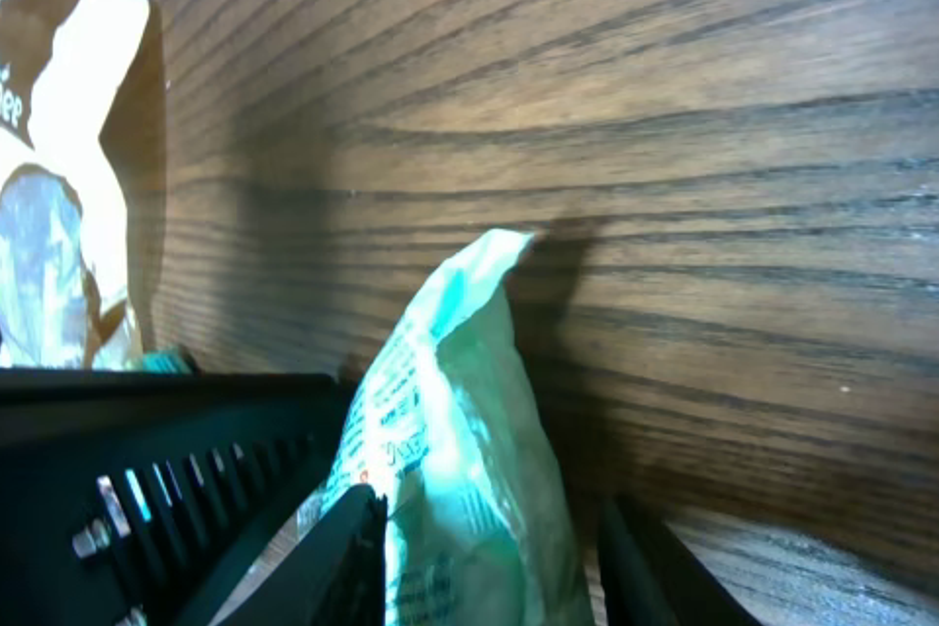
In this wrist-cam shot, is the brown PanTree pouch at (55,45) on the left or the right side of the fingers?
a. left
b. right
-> a.
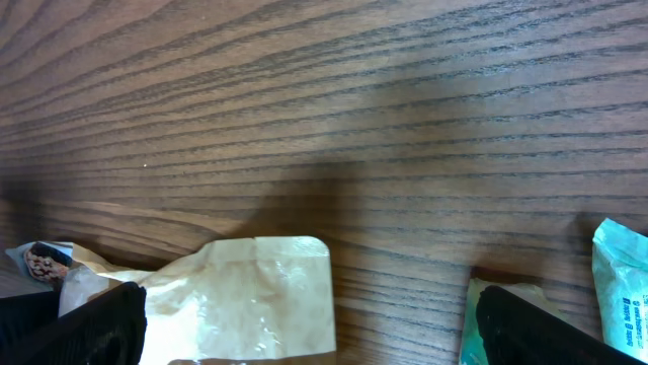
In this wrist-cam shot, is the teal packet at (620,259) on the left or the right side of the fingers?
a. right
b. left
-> a.
